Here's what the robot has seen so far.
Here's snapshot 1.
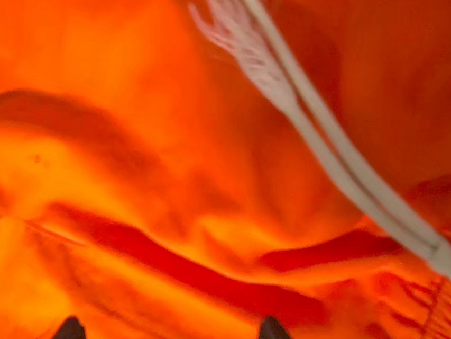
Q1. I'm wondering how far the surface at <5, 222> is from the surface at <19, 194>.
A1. 24 mm

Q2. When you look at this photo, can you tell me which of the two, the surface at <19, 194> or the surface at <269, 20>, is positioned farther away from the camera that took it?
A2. The surface at <19, 194>

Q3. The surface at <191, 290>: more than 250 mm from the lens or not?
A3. No

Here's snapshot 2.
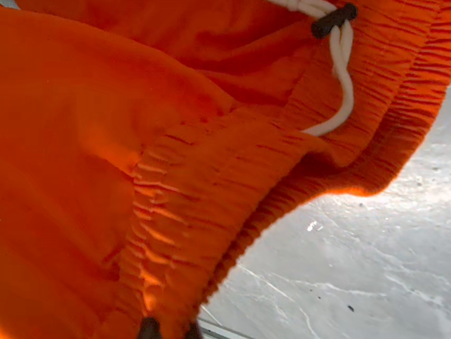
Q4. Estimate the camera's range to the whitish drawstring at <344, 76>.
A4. 183 mm

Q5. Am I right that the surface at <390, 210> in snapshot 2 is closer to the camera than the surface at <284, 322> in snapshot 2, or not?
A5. Yes

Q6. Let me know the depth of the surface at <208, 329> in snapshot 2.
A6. 444 mm

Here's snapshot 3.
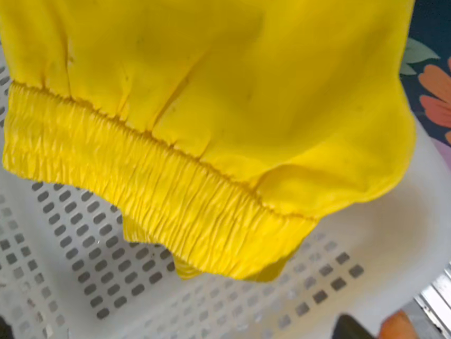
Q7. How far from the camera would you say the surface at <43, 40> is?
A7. 160 mm

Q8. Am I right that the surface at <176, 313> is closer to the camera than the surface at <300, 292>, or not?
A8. No

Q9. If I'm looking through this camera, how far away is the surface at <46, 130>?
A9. 173 mm

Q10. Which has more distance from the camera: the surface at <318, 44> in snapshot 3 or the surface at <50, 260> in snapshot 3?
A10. The surface at <50, 260> in snapshot 3

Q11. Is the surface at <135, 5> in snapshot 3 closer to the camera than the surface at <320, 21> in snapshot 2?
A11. Yes

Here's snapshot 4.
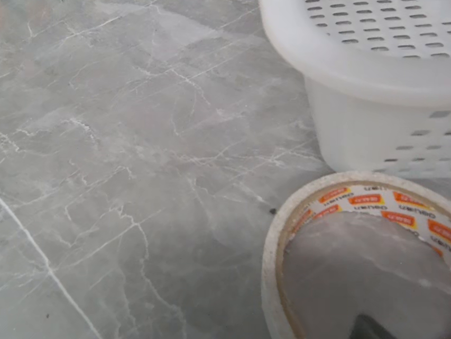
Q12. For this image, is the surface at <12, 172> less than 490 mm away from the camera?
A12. Yes

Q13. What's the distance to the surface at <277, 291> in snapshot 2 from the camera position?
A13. 342 mm

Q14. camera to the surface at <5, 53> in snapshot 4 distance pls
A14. 268 mm

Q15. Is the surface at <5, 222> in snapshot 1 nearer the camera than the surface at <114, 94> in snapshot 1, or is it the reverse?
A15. The surface at <114, 94> in snapshot 1

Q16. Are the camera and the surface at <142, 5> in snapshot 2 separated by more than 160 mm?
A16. Yes

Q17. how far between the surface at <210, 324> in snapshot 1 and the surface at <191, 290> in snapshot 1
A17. 16 mm

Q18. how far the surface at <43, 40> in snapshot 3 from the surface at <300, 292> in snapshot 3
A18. 177 mm

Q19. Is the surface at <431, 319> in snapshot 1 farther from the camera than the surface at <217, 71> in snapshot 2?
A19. No

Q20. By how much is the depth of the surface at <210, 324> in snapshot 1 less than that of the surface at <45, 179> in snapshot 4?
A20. 45 mm

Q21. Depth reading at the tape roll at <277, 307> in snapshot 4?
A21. 148 mm

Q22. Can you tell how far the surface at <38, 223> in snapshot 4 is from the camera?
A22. 190 mm

